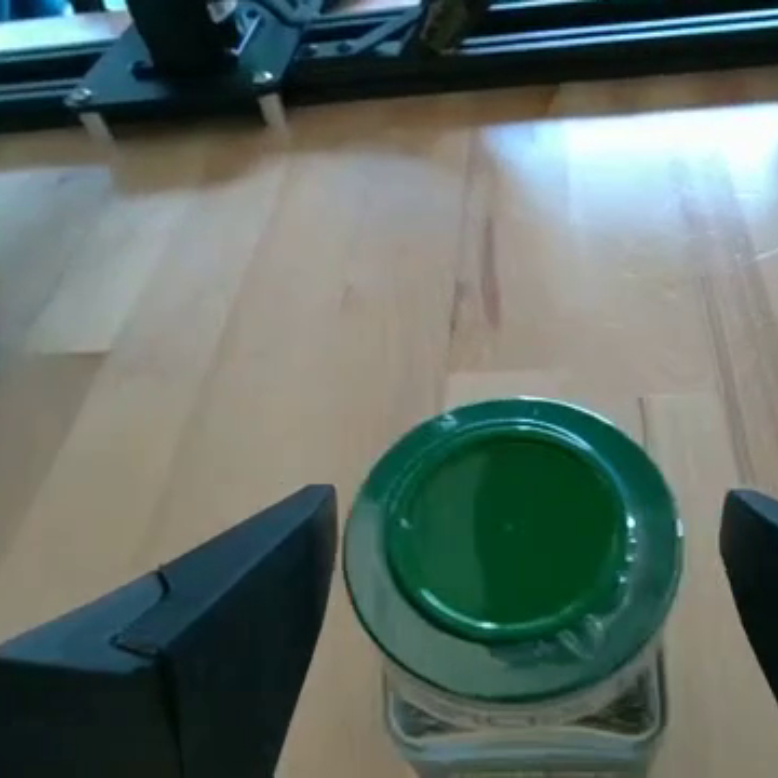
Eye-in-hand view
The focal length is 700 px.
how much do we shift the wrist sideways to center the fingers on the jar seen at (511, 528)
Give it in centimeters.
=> 0.4 centimeters left
